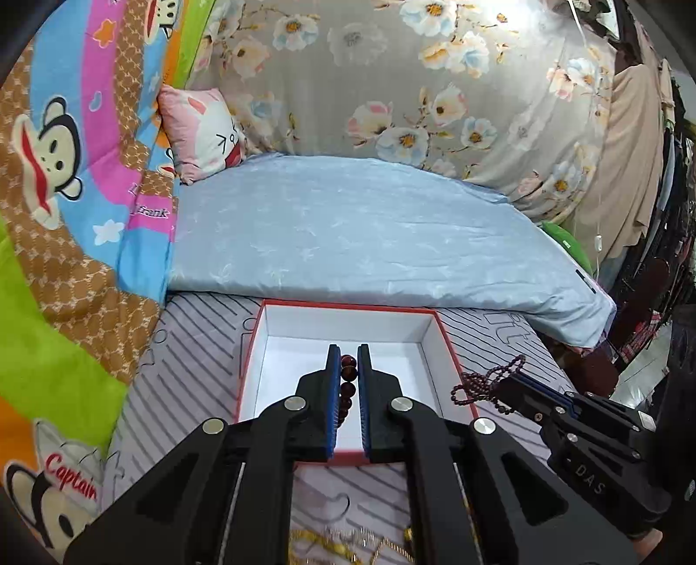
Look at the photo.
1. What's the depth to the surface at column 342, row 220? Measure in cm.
60.2cm
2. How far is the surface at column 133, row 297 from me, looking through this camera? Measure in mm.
318mm
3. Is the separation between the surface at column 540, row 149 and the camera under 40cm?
no
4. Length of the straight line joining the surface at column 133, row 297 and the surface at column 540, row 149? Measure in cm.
146.0cm
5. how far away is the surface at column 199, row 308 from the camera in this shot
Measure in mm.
366mm
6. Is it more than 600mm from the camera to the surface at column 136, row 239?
no
